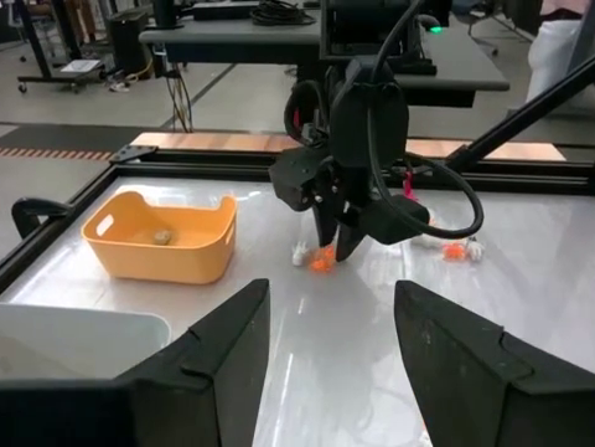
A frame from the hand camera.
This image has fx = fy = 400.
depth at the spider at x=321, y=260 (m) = 0.46
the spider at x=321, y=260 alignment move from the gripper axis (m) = right by 0.02, then down by 0.14
